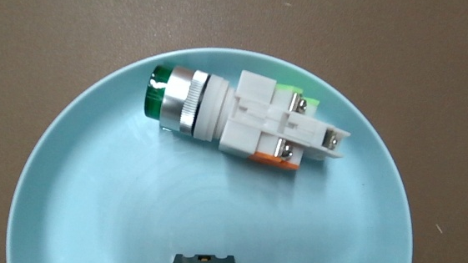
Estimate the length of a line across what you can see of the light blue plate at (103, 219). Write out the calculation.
Actual size ≈ 17.9 cm
Edge pixels: (15, 192), (408, 209)
Size in the image = √((408 − 15)² + (209 − 192)²) = 393 px
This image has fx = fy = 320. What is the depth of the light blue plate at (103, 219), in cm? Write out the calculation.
Depth = focal length × actual size / size in the image = 320 × 17.9 / 393 = 14.6 cm
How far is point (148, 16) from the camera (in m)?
0.157
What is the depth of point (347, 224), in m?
0.164
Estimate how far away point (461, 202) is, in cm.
16.8
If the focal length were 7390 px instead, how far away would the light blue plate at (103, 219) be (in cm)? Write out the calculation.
Depth = focal length × actual size / size in the image = 7390 × 17.9 / 393 = 336.6 cm
